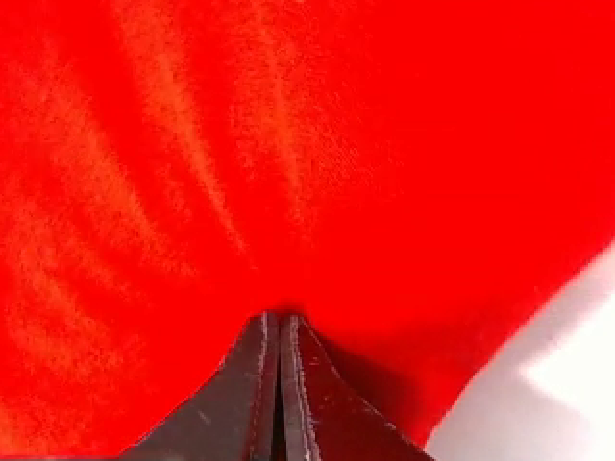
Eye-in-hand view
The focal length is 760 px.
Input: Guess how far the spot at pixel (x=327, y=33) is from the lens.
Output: 12.8 cm
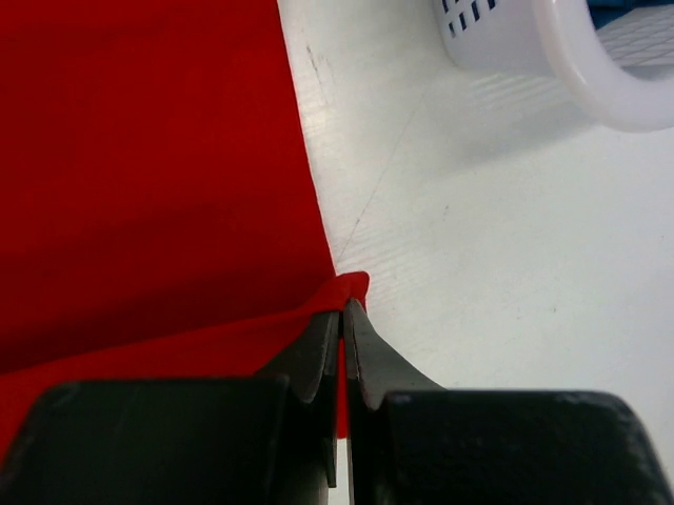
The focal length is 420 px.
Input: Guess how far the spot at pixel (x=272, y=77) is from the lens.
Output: 18.0 cm
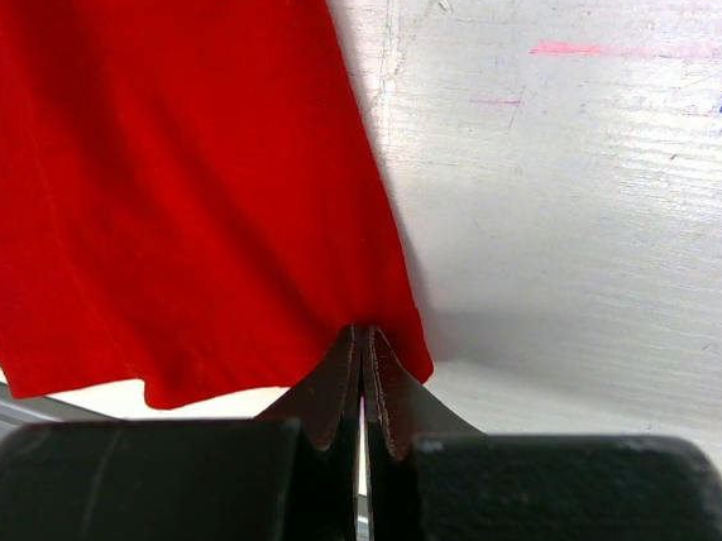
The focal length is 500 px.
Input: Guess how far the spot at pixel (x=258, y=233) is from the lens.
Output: 14.9 cm
